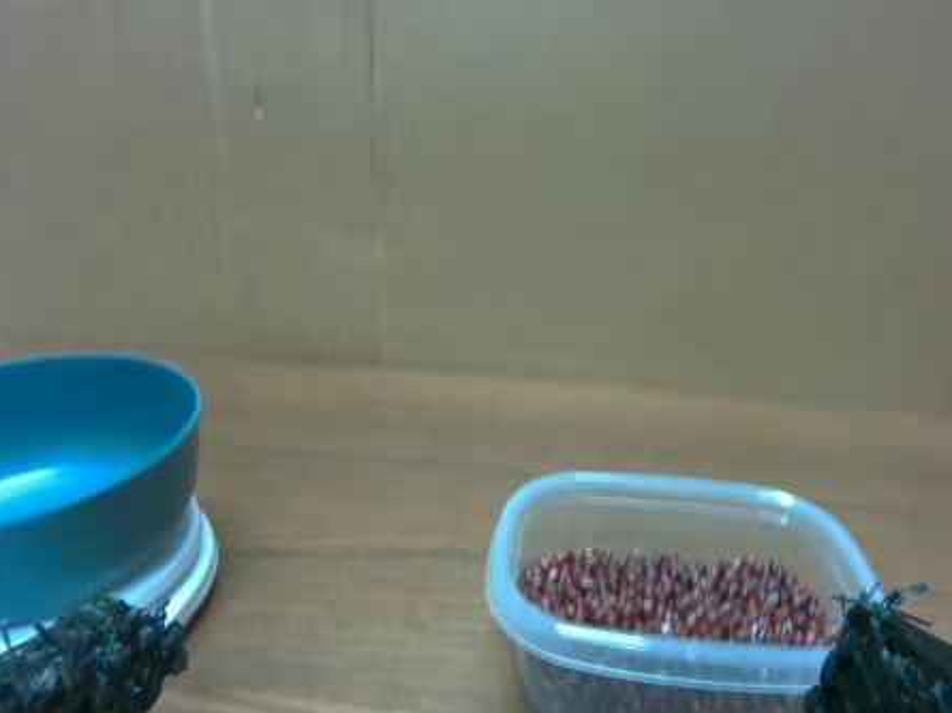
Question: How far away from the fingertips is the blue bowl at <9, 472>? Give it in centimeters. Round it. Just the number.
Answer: 39

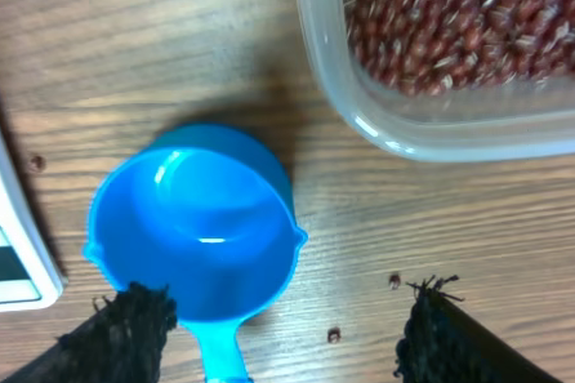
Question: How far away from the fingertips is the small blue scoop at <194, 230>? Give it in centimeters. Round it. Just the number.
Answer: 13

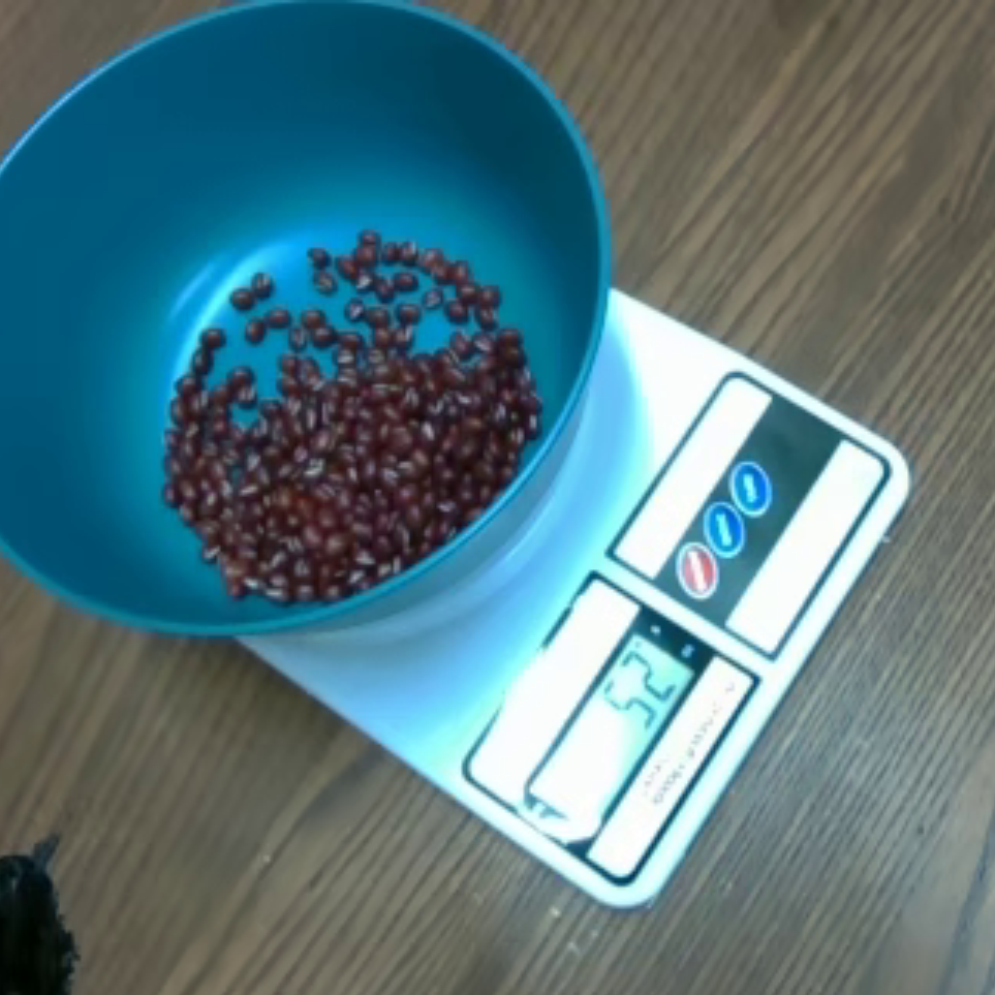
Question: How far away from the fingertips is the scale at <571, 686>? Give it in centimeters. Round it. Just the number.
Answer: 18

